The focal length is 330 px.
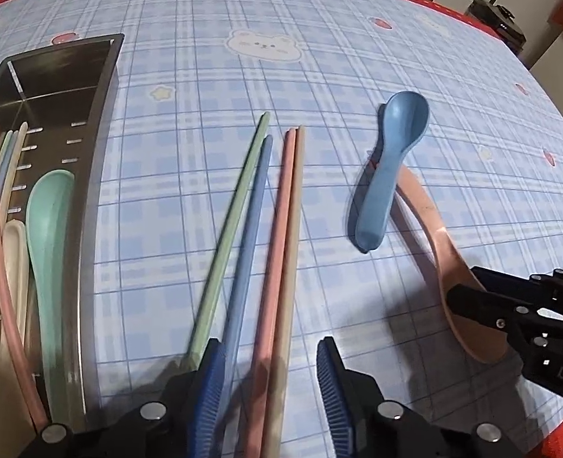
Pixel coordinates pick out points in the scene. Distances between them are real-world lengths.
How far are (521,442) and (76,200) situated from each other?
0.307 metres

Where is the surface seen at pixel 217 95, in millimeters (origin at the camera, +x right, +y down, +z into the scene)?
(-44, -96, 221)

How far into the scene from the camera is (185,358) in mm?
141

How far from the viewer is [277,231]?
178mm

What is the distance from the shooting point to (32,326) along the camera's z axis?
128mm

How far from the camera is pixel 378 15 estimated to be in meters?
0.361

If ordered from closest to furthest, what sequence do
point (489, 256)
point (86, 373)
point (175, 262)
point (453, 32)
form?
point (86, 373) → point (175, 262) → point (489, 256) → point (453, 32)

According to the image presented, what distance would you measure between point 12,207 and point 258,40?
0.236 metres

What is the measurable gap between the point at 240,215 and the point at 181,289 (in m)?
0.052

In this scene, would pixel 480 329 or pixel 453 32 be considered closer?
pixel 480 329

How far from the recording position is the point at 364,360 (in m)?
0.160

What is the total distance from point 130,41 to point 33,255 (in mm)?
205

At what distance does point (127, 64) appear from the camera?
0.221m

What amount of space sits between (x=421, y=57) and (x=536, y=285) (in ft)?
0.956

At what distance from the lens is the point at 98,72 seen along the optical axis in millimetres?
194

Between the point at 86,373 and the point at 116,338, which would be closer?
the point at 86,373

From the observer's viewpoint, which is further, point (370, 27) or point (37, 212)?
point (370, 27)

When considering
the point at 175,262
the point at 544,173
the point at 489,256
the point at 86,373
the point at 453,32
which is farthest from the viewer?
the point at 453,32

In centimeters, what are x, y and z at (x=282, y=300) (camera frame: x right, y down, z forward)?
(0.0, 3.5, 16.1)

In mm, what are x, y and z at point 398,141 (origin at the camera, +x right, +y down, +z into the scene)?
(83, -64, 224)

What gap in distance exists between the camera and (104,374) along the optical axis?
0.128 metres

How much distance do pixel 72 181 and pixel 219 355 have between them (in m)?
0.115

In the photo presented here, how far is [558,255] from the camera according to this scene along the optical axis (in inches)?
9.65
